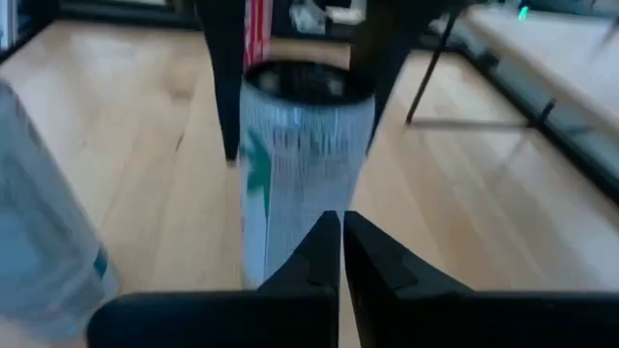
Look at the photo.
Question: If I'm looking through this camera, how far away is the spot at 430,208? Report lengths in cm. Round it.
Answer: 31

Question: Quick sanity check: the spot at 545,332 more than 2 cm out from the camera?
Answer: yes

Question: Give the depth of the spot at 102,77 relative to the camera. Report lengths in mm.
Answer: 404

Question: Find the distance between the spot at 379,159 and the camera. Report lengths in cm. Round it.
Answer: 36

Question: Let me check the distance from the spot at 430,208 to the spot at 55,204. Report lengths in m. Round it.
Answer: 0.29

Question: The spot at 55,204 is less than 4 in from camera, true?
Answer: no

